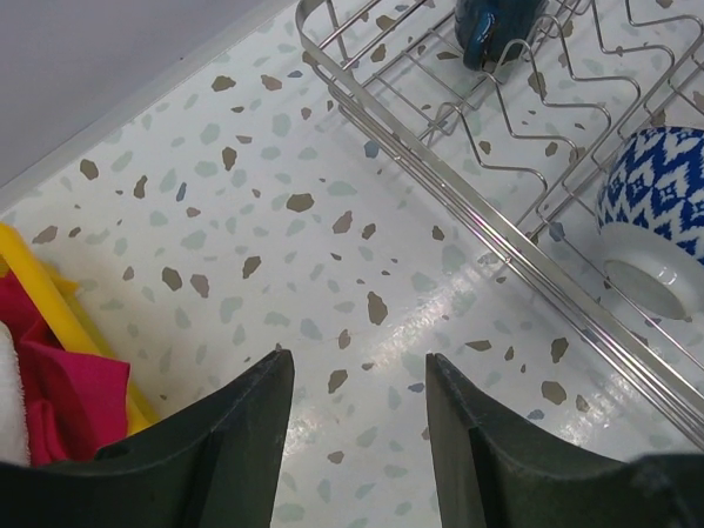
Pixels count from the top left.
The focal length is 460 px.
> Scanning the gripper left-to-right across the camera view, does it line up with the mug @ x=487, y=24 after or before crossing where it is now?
After
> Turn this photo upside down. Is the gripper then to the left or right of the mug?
Right
